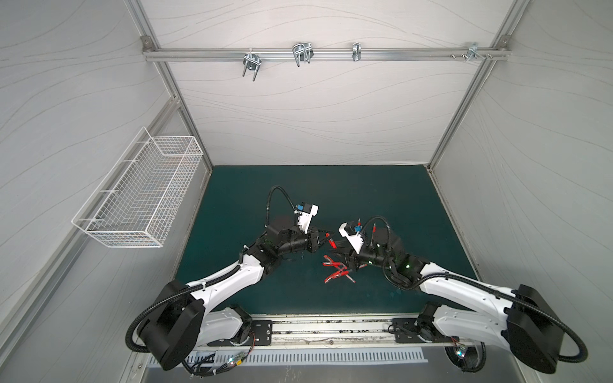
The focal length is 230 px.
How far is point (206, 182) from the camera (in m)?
1.213
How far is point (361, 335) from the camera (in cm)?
75.5
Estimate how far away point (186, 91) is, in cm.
94.4
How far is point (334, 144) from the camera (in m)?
1.185
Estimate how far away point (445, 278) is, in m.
0.540
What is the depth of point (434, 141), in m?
1.172
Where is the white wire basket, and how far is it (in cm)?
(135, 205), 69.0 cm
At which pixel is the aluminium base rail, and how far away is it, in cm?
(296, 333), 76.3 cm
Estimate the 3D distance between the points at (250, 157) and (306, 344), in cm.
87.5
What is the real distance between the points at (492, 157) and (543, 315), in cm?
62.9
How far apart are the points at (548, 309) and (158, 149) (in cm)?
110.9
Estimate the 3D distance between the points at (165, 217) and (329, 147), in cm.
79.0
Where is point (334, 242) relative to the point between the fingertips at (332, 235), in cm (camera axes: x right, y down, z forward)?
0.6, 2.2, 0.1
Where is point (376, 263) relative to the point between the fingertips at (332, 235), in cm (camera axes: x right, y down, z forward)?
11.7, 6.0, -9.8
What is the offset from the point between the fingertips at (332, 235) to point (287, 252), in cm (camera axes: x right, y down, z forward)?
-13.9, 3.2, -8.4
